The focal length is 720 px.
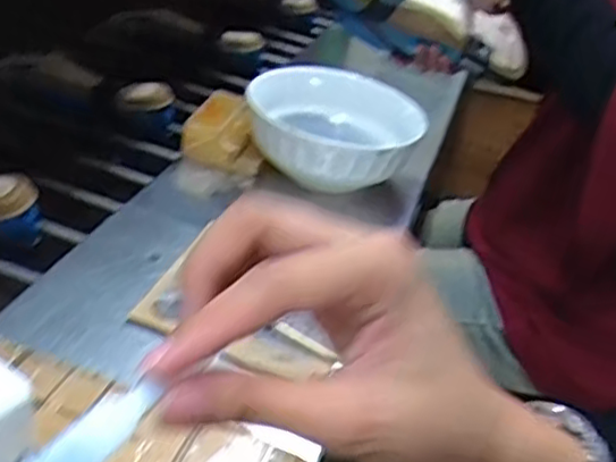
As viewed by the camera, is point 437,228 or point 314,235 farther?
point 437,228

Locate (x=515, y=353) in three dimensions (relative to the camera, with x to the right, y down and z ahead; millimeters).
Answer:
(227, 134, 789)

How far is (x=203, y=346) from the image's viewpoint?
0.215 m

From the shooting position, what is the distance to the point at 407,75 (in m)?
1.230

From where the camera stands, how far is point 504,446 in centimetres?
25.5

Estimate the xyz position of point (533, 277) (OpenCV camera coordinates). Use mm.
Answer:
(230, 47, 736)

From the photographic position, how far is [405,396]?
233mm

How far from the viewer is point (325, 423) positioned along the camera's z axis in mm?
227

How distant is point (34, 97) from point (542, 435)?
70.8cm

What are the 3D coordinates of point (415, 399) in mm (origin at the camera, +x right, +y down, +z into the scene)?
(35, 54, 234)

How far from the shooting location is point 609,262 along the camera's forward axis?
0.671 meters

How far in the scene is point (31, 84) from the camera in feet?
2.657

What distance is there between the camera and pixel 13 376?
1.021 ft

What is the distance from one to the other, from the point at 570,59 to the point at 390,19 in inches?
10.54

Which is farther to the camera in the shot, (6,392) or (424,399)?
(6,392)

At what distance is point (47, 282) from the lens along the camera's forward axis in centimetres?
53.5

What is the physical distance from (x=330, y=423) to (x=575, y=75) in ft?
1.643

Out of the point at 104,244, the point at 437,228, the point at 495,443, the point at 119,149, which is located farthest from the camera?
the point at 437,228

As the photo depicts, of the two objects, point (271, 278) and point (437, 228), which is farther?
point (437, 228)

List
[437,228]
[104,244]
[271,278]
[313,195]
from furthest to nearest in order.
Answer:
[437,228] > [313,195] > [104,244] > [271,278]

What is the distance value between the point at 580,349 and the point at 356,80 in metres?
0.375

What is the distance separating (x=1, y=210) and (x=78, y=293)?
0.131 meters

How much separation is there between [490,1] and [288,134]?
23.1cm
